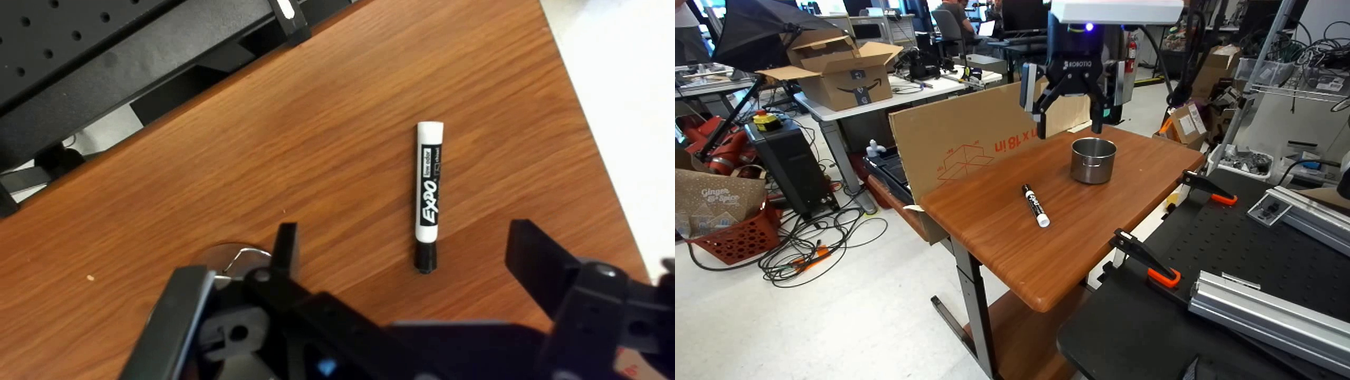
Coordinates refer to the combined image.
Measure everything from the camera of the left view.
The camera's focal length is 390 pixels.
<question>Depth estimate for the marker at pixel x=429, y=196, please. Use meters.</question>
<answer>about 0.300 meters</answer>
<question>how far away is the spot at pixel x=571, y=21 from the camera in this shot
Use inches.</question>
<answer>about 38.2 inches</answer>
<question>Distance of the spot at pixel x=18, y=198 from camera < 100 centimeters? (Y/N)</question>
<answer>Y</answer>
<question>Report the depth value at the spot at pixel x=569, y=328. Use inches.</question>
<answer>about 3.6 inches</answer>
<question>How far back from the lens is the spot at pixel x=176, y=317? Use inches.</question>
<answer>about 3.7 inches</answer>
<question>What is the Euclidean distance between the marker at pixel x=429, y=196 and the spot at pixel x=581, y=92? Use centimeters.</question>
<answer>about 95.3 centimeters</answer>
